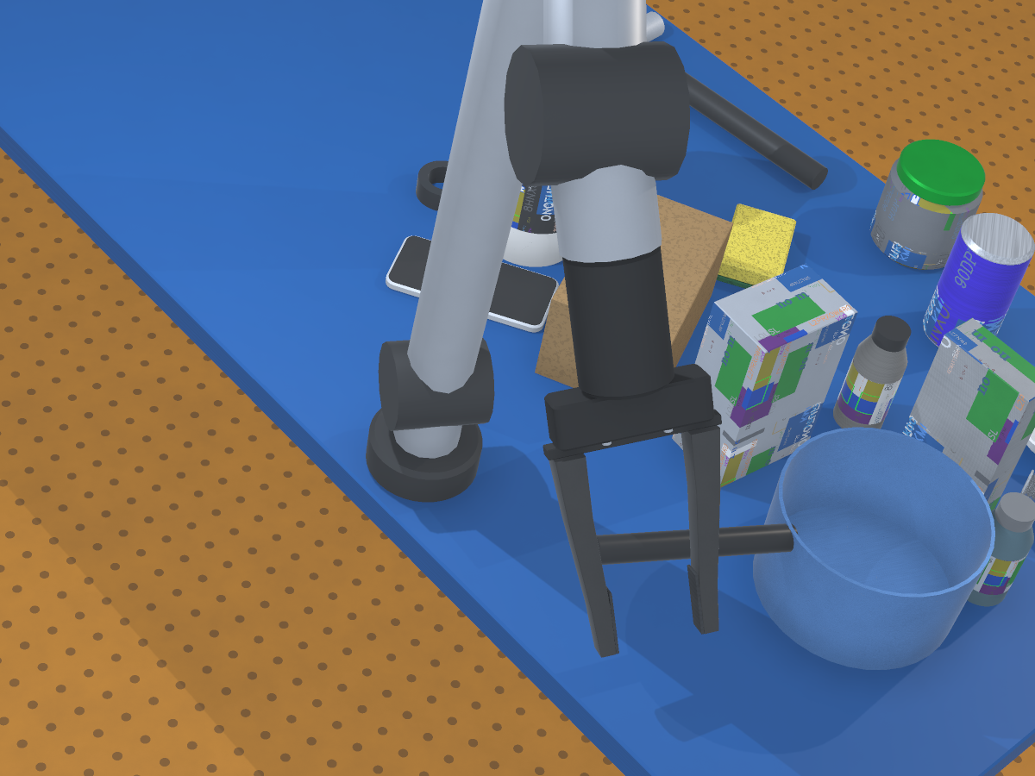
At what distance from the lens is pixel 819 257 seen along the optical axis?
6.184ft

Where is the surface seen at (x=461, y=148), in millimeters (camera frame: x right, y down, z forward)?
(-38, -160, 1343)

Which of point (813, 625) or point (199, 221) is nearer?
point (813, 625)

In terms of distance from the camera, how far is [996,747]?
4.987ft

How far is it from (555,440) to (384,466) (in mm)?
547

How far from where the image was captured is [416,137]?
6.287 feet

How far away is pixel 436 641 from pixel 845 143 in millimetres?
1157

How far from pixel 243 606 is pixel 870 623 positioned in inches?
37.12

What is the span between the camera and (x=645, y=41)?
39.98 inches

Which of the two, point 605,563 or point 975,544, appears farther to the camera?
point 975,544

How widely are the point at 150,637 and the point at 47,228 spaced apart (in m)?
0.676

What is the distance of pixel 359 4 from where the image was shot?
2.050 meters

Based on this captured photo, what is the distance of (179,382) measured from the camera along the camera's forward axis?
97.55 inches

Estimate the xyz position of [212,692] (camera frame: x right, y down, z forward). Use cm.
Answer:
(-32.9, 32.9, 217.1)

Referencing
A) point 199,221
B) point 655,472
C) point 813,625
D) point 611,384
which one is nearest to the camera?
point 611,384

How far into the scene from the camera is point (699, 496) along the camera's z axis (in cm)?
108.2

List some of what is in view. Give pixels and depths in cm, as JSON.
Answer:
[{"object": "bottle", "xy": [874, 375], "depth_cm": 167.8}, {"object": "box", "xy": [976, 406], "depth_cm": 159.0}]

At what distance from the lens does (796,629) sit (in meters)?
1.552
